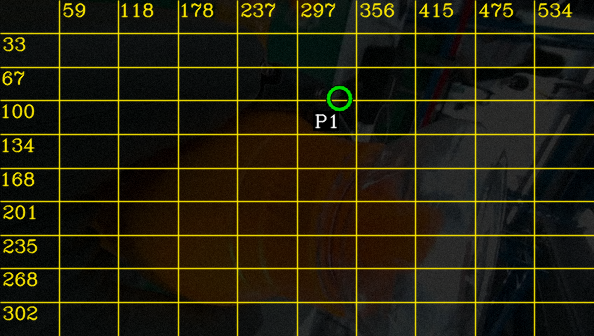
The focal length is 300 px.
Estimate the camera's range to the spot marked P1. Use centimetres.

87.9 cm

